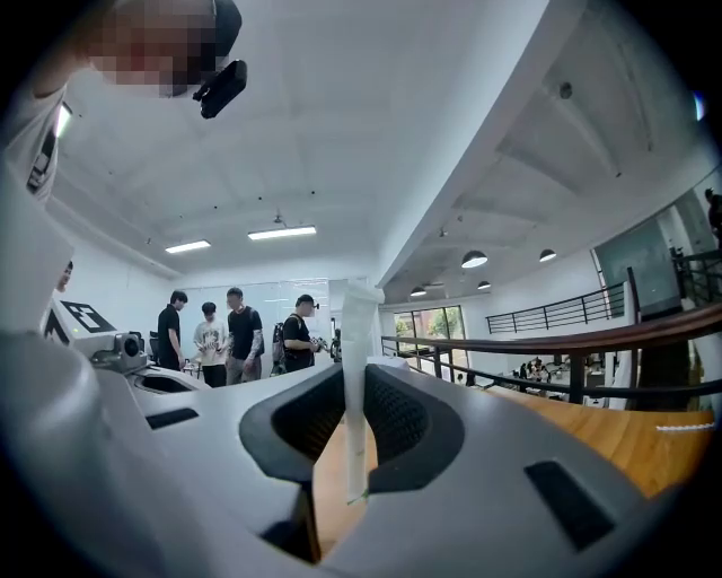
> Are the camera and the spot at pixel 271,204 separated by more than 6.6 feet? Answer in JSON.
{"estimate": true}
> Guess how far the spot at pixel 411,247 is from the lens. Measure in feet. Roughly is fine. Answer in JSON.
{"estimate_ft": 7}
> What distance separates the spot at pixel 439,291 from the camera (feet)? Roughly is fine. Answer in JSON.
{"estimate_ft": 20}
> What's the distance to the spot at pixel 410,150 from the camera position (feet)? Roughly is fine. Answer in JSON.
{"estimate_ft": 5}
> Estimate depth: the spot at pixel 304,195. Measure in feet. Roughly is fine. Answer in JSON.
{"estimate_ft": 10}
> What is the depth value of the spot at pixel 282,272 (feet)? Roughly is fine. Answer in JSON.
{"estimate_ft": 12}
